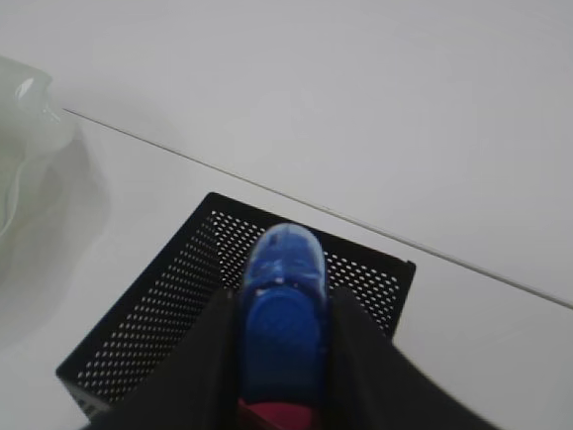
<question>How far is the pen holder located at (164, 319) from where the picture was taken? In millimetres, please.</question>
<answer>The pen holder located at (164, 319) sits about 150 mm away.</answer>
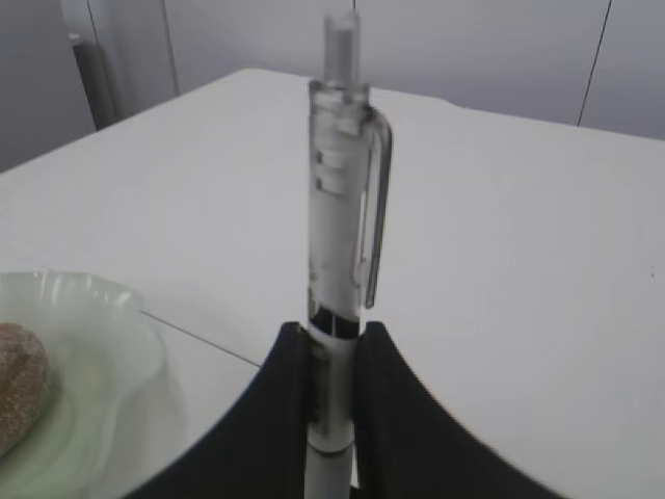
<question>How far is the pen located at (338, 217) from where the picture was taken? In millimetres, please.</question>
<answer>The pen located at (338, 217) sits about 99 mm away.</answer>
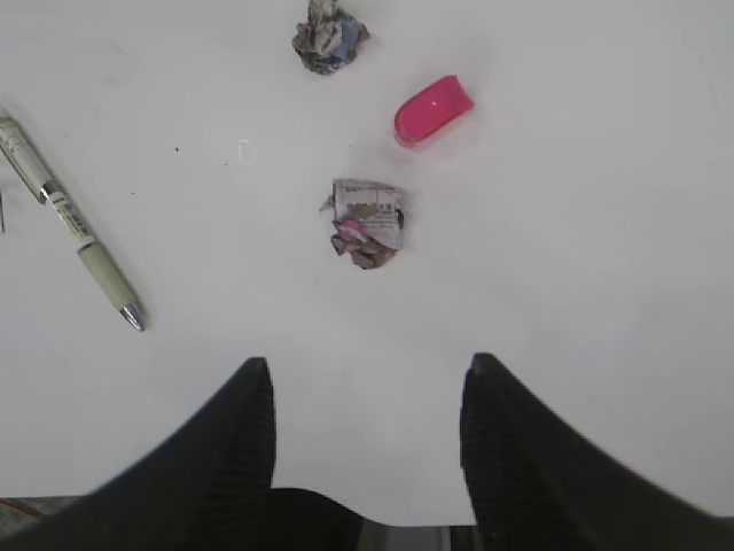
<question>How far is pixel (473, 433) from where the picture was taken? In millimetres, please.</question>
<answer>Pixel (473, 433) sits about 109 mm away.</answer>
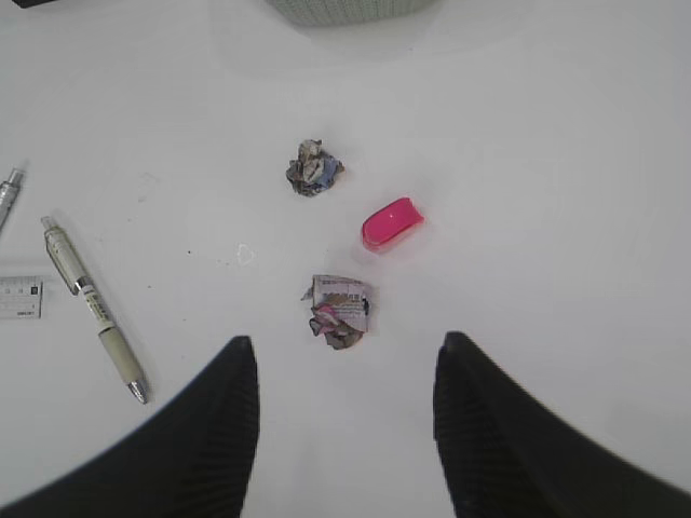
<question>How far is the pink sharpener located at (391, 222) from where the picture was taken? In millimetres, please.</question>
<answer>The pink sharpener located at (391, 222) sits about 312 mm away.</answer>
